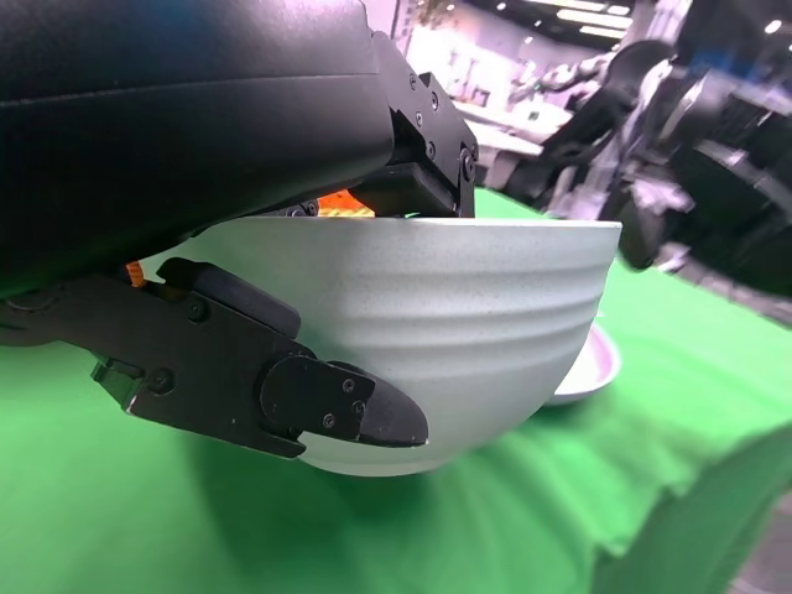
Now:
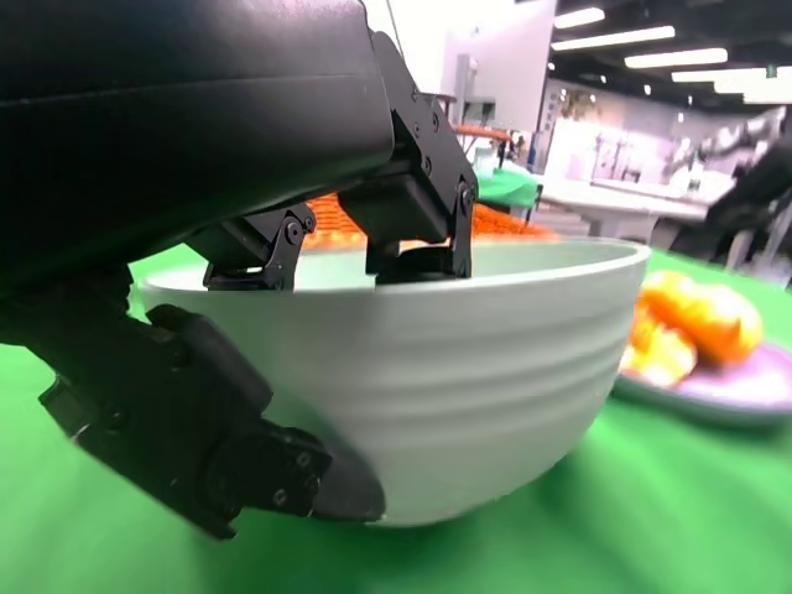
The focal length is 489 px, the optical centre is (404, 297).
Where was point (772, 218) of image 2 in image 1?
[594, 156]
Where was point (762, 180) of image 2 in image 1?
[589, 119]
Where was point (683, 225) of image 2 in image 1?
[521, 158]
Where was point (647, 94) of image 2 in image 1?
[501, 11]
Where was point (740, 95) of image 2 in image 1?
[580, 25]
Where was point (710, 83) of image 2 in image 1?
[557, 9]
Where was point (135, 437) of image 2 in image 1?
on the gripper
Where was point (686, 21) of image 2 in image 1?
out of view
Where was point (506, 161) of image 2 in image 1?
hidden
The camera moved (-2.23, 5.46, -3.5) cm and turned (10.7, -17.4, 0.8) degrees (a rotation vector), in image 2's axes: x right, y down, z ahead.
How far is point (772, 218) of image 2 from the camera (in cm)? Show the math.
Same point in image 1: (594, 156)
Lens distortion: small
With the camera's turn undone = (594, 156) rotated by (-10.7, 17.4, -0.8) degrees = (780, 231)
Disparity in y = 231 - 218 = 13 px
Pixels from centre = 231 - 297 = -66 px
Depth = (focal length * move down - pixels from centre * move ahead) / disparity = (489 * 5.46 - (-66) * (-3.5)) / 13 = (2669.94 - 231) / 13 = 2438.94 / 13 = 187.6 cm
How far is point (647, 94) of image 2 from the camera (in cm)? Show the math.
Same point in image 1: (501, 11)
Lens distortion: small
With the camera's turn undone = (501, 11) rotated by (-10.7, 17.4, -0.8) degrees = (650, 98)
Disparity in y = 98 - 94 = 4 px, too small to triangulate
Depth by eye ≈ 535.6 cm
